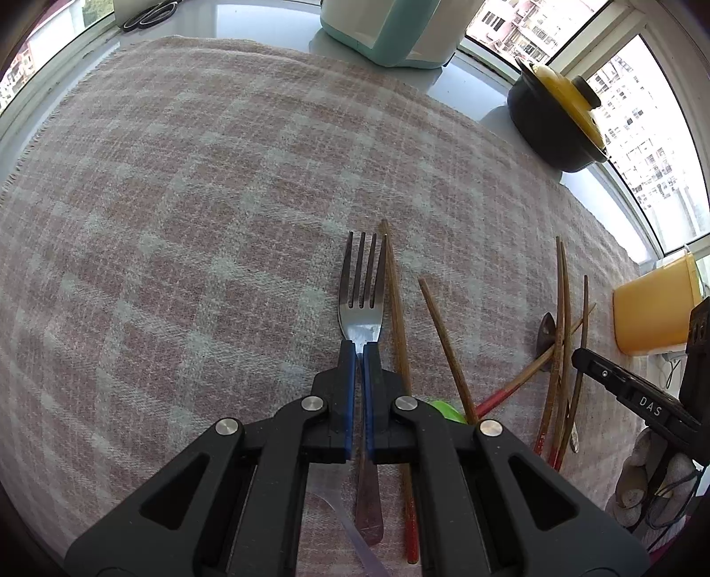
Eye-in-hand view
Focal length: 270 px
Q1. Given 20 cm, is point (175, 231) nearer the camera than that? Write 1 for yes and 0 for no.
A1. 1

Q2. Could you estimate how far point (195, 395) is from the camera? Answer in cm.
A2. 10.3 cm from the camera.

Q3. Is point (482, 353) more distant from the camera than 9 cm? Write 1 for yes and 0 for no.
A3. 1

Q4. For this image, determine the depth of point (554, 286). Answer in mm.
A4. It's 196 mm away.

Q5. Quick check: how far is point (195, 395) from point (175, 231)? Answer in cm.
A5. I get 8.4 cm.

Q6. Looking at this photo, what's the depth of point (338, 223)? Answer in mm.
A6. The camera is 149 mm from point (338, 223).

